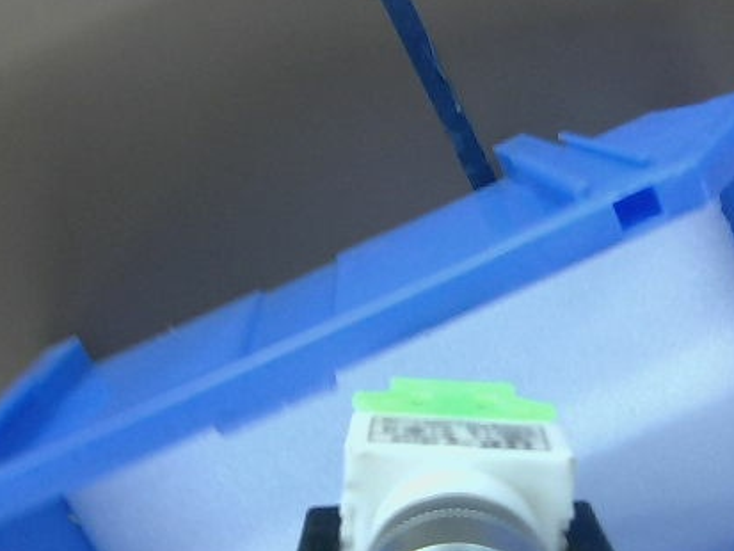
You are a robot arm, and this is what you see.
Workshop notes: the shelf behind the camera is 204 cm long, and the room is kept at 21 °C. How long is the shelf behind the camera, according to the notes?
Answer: The shelf behind the camera is 204 cm long.
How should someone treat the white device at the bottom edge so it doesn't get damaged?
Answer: Handle it gently and avoid knocking it or touching its round front part.
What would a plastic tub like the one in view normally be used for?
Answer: Storing or carrying things
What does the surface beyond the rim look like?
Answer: It is a plain, dull grey-brown surface with a dark blue strip on it.
For this image, determine the depth of the surface at column 498, row 272. I need it in millimetres.
Answer: 192
